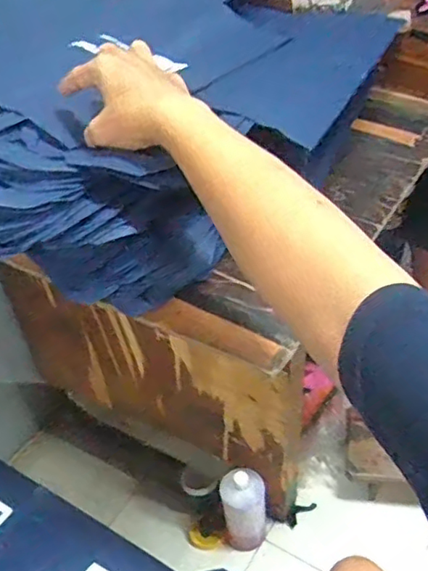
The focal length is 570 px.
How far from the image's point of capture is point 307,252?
36.3 cm

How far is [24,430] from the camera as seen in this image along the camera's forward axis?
4.249ft

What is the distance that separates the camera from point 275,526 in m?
1.167

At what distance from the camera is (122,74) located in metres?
0.500

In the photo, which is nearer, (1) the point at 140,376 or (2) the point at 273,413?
(2) the point at 273,413

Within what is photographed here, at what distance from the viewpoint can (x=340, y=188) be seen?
0.667m

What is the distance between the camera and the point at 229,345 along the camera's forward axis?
504mm

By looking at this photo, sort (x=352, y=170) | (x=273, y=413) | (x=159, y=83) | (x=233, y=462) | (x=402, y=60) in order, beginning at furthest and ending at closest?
(x=233, y=462)
(x=273, y=413)
(x=402, y=60)
(x=352, y=170)
(x=159, y=83)

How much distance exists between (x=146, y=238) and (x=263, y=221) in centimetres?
16.1

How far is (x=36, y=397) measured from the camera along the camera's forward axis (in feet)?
4.282

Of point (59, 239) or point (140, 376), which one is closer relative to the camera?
point (59, 239)

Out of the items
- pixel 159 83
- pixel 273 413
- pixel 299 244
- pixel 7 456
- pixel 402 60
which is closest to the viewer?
pixel 299 244

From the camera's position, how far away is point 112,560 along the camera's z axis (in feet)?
2.351

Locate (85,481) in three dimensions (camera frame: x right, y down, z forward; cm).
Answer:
(-29.2, 44.6, 128.4)

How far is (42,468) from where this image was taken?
1.277 metres

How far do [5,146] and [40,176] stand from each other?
66 mm

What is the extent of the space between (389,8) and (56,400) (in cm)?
100.8

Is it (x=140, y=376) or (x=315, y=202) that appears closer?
(x=315, y=202)

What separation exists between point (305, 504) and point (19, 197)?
945 millimetres

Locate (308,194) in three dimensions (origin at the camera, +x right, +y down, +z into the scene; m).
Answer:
(0.064, -0.059, 0.390)

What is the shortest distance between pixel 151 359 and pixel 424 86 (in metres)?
0.614

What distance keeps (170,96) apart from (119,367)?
69.8 centimetres

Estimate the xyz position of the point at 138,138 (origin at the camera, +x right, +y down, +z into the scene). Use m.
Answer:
(-0.060, -0.117, 0.494)
